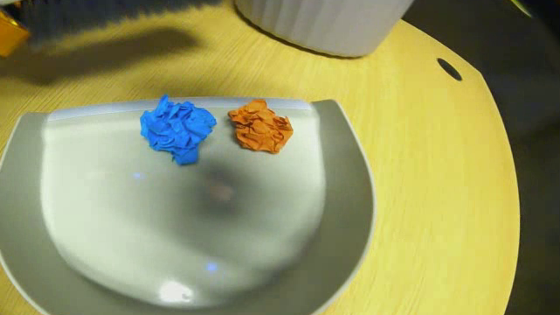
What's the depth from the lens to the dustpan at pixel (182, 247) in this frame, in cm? 13.9 centimeters
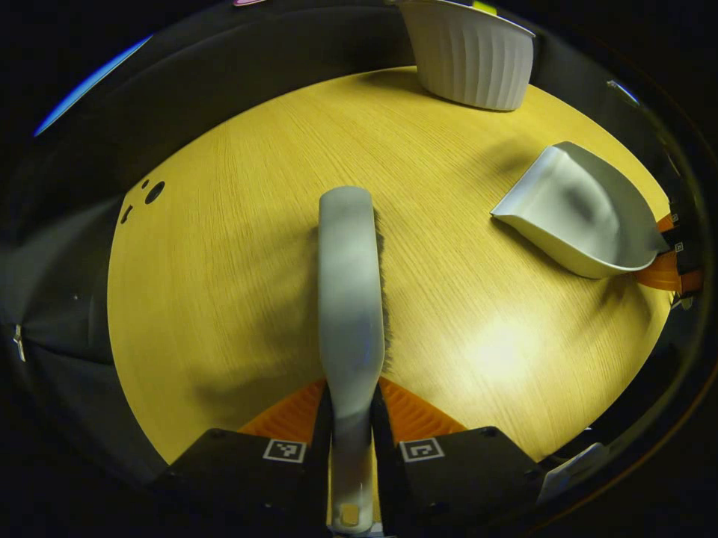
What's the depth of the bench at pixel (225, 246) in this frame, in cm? 20.3 centimeters
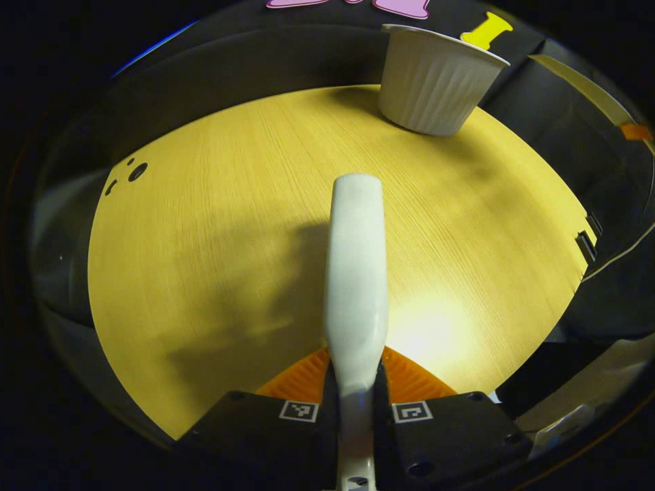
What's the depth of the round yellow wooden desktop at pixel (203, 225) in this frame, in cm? 22.2 centimeters
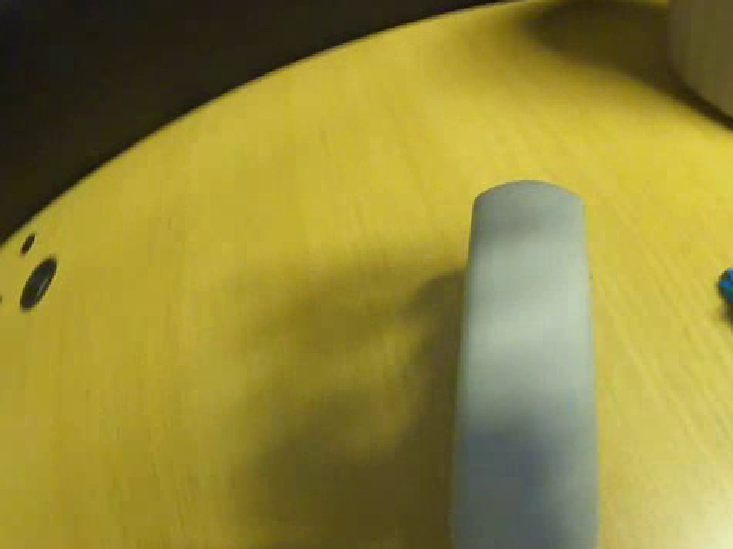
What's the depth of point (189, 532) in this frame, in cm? 17.9 centimeters
